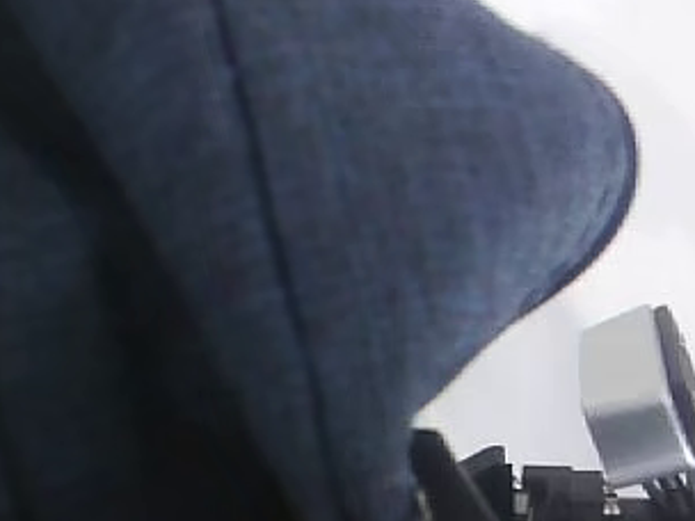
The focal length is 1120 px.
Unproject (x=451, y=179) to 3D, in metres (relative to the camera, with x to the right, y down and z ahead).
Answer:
(0.009, -0.007, 0.100)

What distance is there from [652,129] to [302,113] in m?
0.61

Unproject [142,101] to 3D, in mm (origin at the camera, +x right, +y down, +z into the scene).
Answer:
(-17, -13, 94)

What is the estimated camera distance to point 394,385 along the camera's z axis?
0.300 feet

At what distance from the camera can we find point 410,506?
0.318 feet

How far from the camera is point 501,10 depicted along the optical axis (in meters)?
0.57

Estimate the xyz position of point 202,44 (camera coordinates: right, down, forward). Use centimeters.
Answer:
(-1.2, -1.8, 9.2)

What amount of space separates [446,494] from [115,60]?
0.157 feet

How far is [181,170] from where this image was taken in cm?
9.2

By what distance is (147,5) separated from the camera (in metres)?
0.09

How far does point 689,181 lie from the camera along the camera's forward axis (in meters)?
0.70

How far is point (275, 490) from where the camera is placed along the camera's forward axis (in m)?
0.10

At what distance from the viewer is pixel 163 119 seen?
93mm

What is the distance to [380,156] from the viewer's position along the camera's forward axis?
0.315 ft
